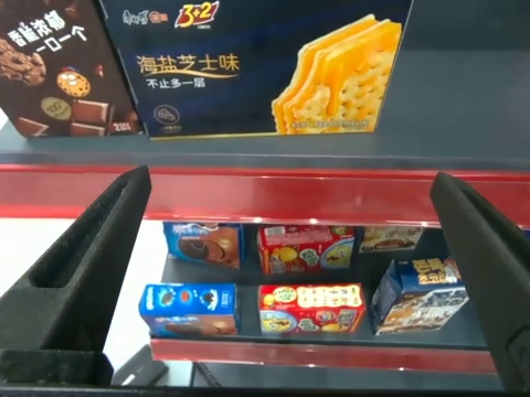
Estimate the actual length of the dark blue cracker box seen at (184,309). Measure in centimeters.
13.3
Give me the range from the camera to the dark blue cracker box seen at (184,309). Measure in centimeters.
50.8
